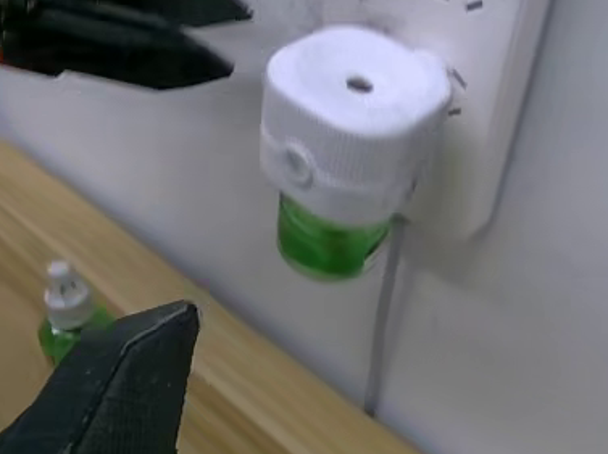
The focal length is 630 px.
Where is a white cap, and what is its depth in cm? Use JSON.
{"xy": [68, 297], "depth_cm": 39.3}
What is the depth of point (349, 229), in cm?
22.7
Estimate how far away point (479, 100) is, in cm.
24.4
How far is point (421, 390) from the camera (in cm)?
40.2
